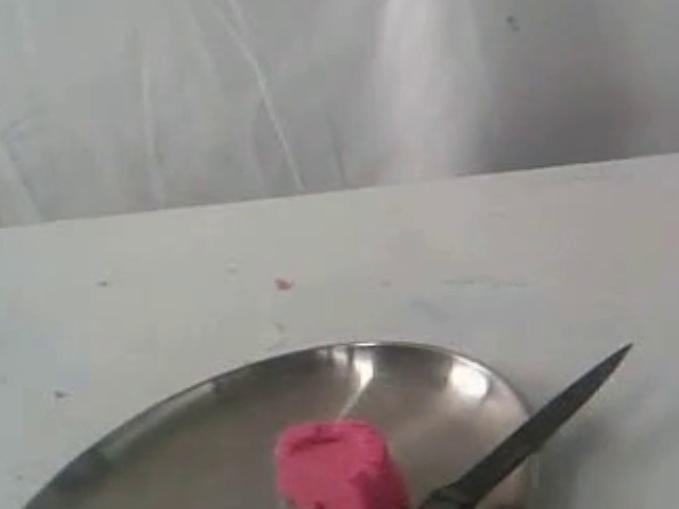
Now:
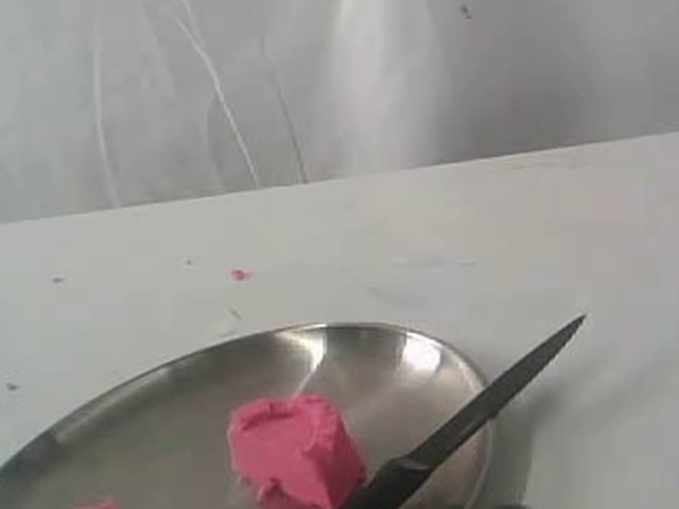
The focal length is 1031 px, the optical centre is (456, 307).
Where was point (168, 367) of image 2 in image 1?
[213, 383]
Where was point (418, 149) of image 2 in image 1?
[462, 159]
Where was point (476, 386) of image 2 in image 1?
[522, 414]
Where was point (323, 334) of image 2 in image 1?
[369, 353]
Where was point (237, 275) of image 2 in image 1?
[281, 285]
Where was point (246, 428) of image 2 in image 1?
[291, 451]
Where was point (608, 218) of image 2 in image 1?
[655, 238]
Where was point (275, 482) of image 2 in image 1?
[319, 507]
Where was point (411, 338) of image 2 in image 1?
[458, 362]
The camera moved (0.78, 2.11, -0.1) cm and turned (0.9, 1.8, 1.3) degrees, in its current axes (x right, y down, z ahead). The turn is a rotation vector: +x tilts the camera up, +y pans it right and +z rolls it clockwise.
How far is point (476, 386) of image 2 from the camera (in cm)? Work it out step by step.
In image 1: (522, 414)
Lens distortion: small
With the camera's turn undone = (522, 414) rotated by (-0.9, -1.8, -1.3) degrees = (492, 429)
Disparity in y = 429 - 386 = 43 px
Pixels from centre = 429 - 307 = 122 px
Depth = (focal length * move down - pixels from centre * move ahead) / disparity = (1031 * 2.11 - 122 * (-0.1)) / 43 = (2175.41 - (-12.2)) / 43 = 2187.61 / 43 = 50.9 cm
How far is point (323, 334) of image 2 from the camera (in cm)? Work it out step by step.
In image 1: (369, 353)
Lens distortion: small
With the camera's turn undone = (369, 353) rotated by (-0.9, -1.8, -1.3) degrees = (337, 372)
Disparity in y = 372 - 334 = 38 px
Pixels from centre = 372 - 307 = 65 px
Depth = (focal length * move down - pixels from centre * move ahead) / disparity = (1031 * 2.11 - 65 * (-0.1)) / 38 = (2175.41 - (-6.5)) / 38 = 2181.91 / 38 = 57.4 cm
